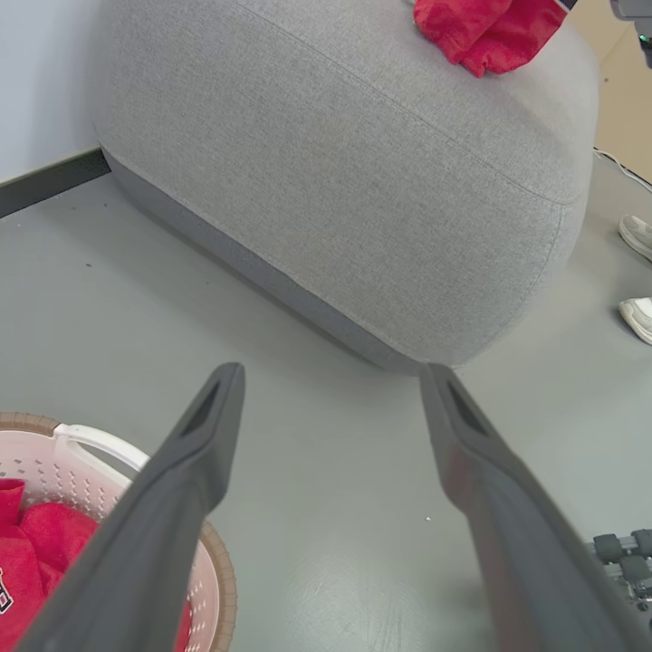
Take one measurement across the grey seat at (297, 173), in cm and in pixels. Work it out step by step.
Actual size ≈ 54.7 cm
Opposite edges: (102, 151), (586, 207)
Size in pixels = sqrt((586 - 102)^2 + (207 - 151)^2) = 487 px
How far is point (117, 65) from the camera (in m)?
0.456
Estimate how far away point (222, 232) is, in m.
0.533
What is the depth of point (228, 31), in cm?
39.6
